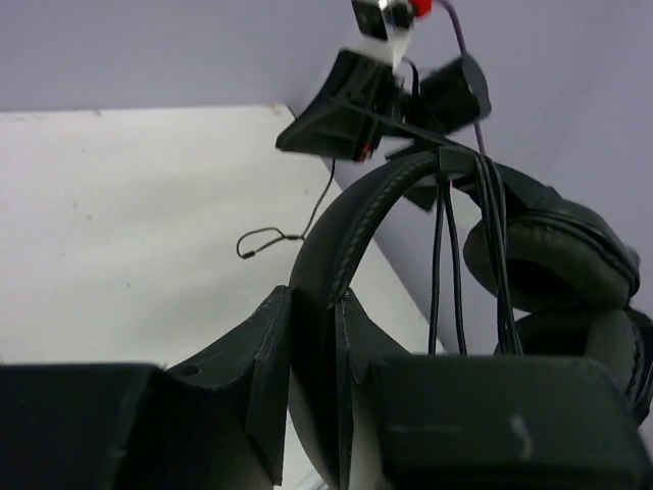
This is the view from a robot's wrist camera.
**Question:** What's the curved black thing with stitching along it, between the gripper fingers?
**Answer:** Padded headphone headband

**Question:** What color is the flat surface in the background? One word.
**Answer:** White

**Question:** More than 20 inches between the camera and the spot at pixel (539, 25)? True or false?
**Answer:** True.

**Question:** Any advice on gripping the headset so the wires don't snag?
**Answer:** Grip the padded band, clear of cables

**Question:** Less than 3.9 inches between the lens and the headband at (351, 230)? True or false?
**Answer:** False.

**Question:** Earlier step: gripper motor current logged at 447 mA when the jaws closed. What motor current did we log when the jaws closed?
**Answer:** The logged motor current was 447 mA.

